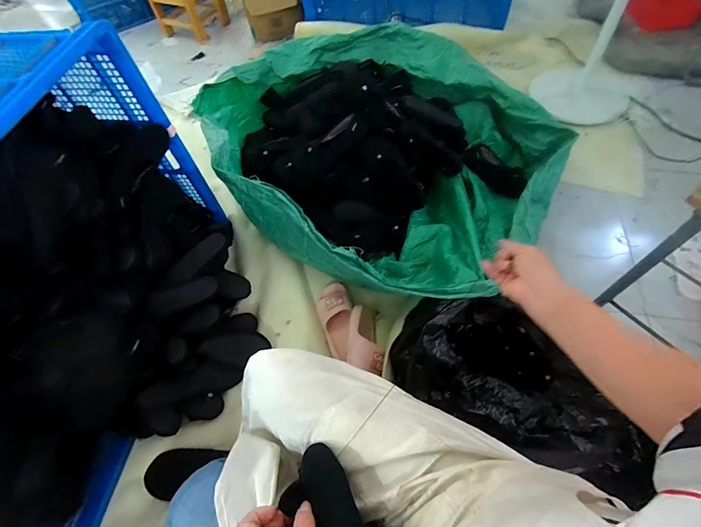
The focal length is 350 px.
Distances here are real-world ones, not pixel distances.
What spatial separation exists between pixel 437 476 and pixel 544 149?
4.154 ft

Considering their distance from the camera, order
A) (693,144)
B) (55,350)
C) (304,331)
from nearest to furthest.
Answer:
(55,350) < (304,331) < (693,144)

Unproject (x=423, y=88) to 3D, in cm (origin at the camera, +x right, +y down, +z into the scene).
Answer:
(30.0, -71.3, 141.8)

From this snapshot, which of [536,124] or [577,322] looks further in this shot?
[536,124]

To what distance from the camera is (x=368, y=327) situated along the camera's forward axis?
97.1 centimetres

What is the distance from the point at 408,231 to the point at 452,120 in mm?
516

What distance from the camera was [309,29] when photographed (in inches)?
69.20

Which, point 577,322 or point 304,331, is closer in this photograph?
point 577,322

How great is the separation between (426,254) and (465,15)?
161.4 cm

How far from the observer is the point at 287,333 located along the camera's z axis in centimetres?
101.0

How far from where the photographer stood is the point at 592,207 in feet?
4.01

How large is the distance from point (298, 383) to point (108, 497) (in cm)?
70.9

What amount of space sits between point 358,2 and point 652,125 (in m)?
1.58

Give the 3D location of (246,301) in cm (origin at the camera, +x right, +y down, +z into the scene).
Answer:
(-31.6, 11.4, 105.3)

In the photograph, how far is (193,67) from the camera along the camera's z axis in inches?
74.31

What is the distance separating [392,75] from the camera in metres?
1.43

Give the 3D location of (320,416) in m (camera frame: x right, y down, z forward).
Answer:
(-0.043, 0.216, 0.488)

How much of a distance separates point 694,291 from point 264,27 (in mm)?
2142

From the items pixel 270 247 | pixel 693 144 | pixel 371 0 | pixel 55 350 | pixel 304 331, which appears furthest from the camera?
pixel 371 0

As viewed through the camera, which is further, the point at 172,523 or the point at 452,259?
the point at 452,259

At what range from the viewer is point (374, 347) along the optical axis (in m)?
0.90

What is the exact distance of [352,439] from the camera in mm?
456

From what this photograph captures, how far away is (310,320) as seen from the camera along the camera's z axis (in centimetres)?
104.0
